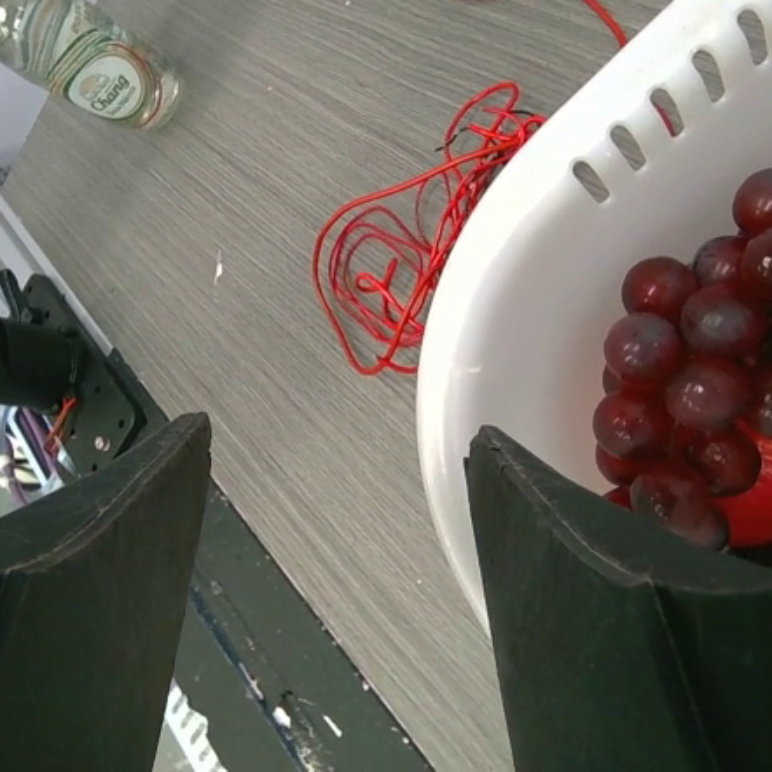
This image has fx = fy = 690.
Advance the TCP 26 inches along its approach direction: would it remain short of the small bottle at (49, 34)? Yes or no?
no

With 4 inches more along my pointing direction, would I still be short of the white basket at (526, 304)? Yes or no?
no

Could you work out how far sideways the hand needs to shift to line up with the white basket at (526, 304)?
2.0 inches to the right

